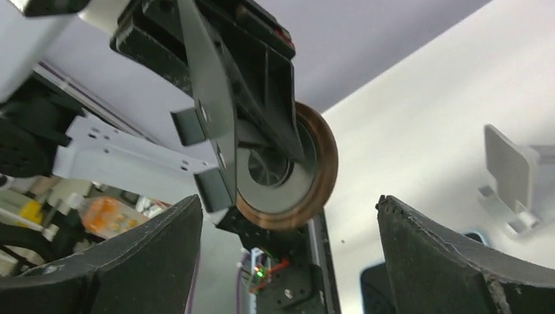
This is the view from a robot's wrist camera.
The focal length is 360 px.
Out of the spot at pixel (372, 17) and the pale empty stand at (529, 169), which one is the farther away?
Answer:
The spot at pixel (372, 17).
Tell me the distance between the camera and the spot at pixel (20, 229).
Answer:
102.8 inches.
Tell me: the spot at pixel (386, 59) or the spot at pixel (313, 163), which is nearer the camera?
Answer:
The spot at pixel (313, 163).
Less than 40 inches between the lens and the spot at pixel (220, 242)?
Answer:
Yes.
